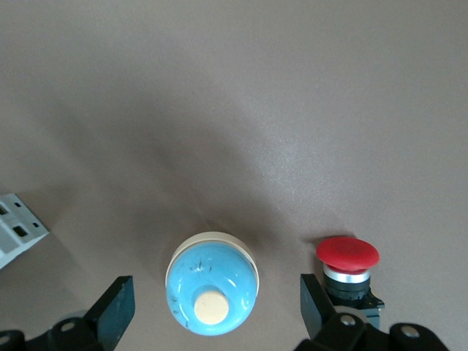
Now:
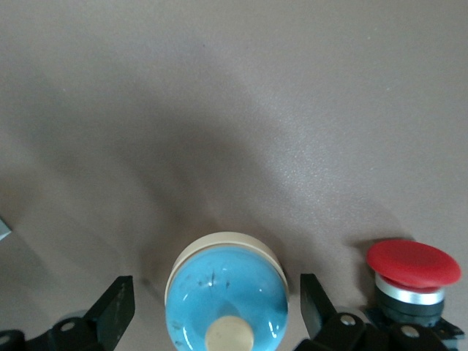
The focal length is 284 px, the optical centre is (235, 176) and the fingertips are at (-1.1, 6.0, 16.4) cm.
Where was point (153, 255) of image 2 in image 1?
[158, 248]
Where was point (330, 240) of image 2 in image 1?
[292, 237]
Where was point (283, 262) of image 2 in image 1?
[254, 254]
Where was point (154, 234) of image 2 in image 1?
[158, 233]
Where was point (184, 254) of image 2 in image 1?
[180, 248]
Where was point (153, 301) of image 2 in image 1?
[157, 285]
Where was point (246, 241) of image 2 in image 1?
[226, 238]
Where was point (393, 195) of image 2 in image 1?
[338, 202]
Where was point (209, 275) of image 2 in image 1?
[197, 263]
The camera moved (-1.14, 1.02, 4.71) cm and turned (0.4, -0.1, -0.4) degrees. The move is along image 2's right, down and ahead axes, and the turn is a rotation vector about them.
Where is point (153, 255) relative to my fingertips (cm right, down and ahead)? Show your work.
Match in image 1: (158, 248)
Lens distortion: small
With the camera's turn undone = (158, 248) rotated by (-0.4, 0.1, 0.4) degrees = (158, 250)
Parallax in x = 158 − 153 = 5 px, too small to triangulate
Estimated depth ≈ 15.0 cm
Right of the camera = (x − centre x) × depth ÷ focal length = (153 − 235) × 15.0 ÷ 284 = -4.3 cm
Down from the camera = (y − centre y) × depth ÷ focal length = (255 − 176) × 15.0 ÷ 284 = 4.2 cm
From the fingertips = (right, down, depth) − fingertips = (-4.3, 4.2, 15.0) − (-1.1, 6.0, 16.4) = (-3.2, -1.8, -1.4) cm
Is that point where the fingertips would close? no
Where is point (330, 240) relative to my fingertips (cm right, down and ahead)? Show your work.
Match in image 1: (292, 237)
Lens distortion: small
With the camera's turn undone = (292, 237) rotated by (-0.4, 0.1, 0.4) degrees = (292, 239)
Parallax in x = 292 − 330 = -38 px
Pixels from centre = 292 − 235 = 57 px
Depth = (focal length × move right − pixels from centre × move ahead) ÷ parallax = (284 × (-1.14) − 57 × 4.71) ÷ (-38) = (-323.76 − 268.47) ÷ (-38) = -592.23 ÷ (-38) = 15.6 cm
Right of the camera = (x − centre x) × depth ÷ focal length = (330 − 235) × 15.6 ÷ 284 = 5.2 cm
Down from the camera = (y − centre y) × depth ÷ focal length = (240 − 176) × 15.6 ÷ 284 = 3.5 cm
From the fingertips = (right, down, depth) − fingertips = (5.2, 3.5, 15.6) − (-1.1, 6.0, 16.4) = (6.3, -2.5, -0.8) cm
Is that point where the fingertips would close? no
